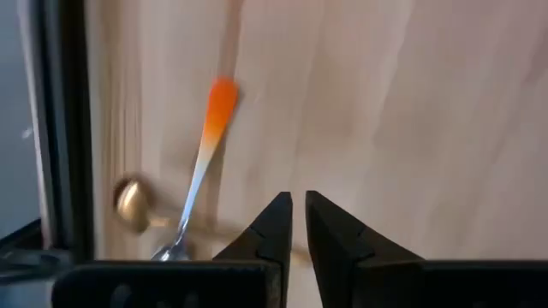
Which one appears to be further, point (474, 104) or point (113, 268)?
point (474, 104)

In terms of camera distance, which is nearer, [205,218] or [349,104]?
[349,104]

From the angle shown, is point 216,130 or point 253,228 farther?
point 216,130

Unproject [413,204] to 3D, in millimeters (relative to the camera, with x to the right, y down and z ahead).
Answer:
(80, 27, 161)

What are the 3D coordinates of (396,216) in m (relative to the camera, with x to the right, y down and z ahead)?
(0.072, 0.036, 0.165)

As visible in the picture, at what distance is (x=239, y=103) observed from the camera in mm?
159

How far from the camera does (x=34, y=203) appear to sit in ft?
0.614

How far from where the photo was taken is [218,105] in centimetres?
16.0

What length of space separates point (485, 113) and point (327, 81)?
82mm

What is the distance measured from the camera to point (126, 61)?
0.529 ft

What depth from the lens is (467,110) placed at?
0.141 meters

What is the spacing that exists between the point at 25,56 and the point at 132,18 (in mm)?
62

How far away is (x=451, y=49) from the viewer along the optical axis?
0.134 metres

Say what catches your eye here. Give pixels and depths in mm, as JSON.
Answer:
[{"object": "gold spoon", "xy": [133, 204], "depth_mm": 190}, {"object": "orange-handled spoon", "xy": [210, 128], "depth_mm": 165}]

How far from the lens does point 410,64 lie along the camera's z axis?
5.47 inches

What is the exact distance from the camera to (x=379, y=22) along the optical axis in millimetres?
136

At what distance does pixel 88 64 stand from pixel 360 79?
0.159m

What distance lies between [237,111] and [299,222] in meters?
0.079
